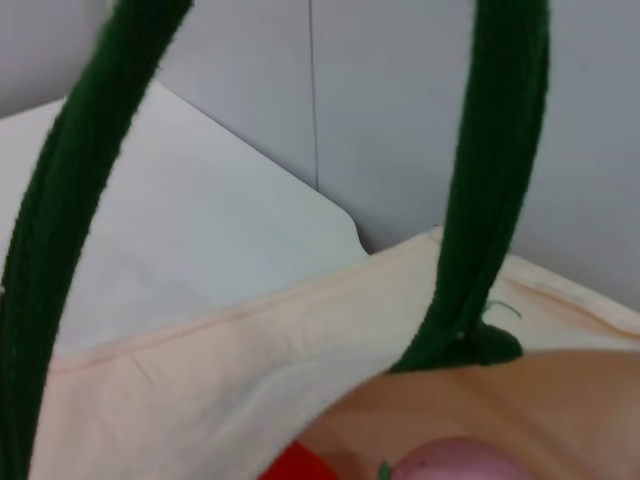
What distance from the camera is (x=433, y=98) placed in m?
0.39

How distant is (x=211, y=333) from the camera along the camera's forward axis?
0.40 m

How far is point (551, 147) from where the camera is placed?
0.34 m

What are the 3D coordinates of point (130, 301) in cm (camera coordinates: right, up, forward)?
(-14.0, -4.3, 43.4)

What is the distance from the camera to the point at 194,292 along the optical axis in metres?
0.44

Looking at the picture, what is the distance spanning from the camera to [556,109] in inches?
12.82

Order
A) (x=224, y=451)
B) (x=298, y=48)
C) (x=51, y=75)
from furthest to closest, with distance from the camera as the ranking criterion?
(x=51, y=75) > (x=298, y=48) > (x=224, y=451)

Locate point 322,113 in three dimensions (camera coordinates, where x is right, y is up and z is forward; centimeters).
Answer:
(-0.3, 10.3, 48.7)

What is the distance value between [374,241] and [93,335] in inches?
8.84

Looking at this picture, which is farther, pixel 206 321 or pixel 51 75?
pixel 51 75

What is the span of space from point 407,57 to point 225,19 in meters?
0.22

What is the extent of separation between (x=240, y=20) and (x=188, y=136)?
14.0 centimetres

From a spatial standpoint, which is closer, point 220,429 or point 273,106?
point 220,429

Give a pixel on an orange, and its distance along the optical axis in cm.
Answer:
(295, 463), 31.7 cm

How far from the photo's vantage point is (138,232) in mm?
495

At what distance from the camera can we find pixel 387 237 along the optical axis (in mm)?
486

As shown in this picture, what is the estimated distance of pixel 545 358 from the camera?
0.36 metres

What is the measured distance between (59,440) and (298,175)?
299 millimetres
